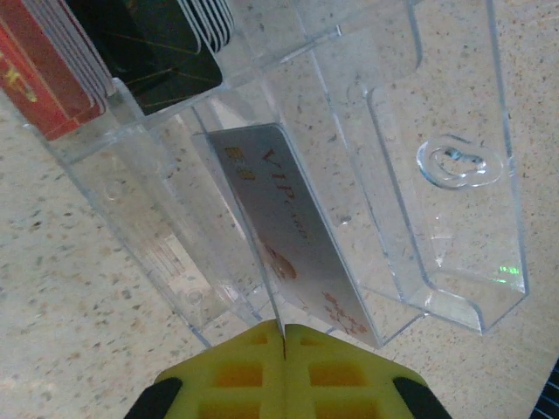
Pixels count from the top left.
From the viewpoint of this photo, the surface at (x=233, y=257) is 168 mm away.
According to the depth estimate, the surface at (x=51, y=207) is 127 mm from the camera.
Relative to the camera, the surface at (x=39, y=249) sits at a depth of 129 mm.
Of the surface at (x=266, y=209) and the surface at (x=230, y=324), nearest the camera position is the surface at (x=266, y=209).
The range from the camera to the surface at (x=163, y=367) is 165 mm.
